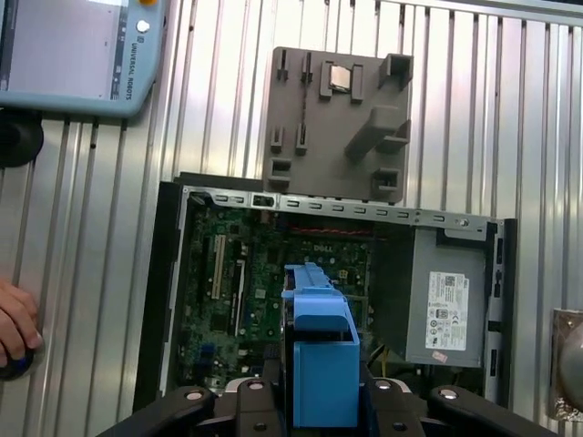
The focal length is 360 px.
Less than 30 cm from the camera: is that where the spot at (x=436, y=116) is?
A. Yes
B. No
B.
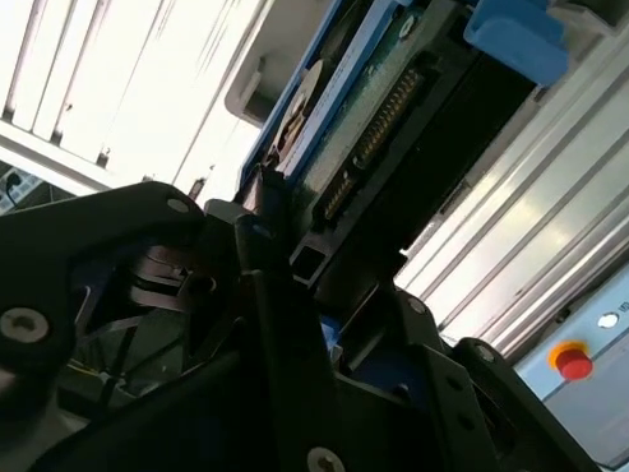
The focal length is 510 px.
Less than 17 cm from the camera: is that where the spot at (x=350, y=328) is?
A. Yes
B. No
A.
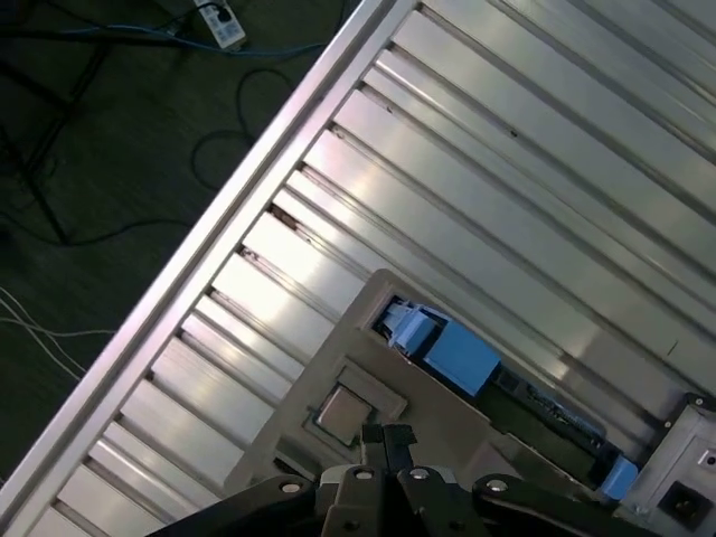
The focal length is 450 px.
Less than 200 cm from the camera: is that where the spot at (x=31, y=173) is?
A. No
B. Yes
B.
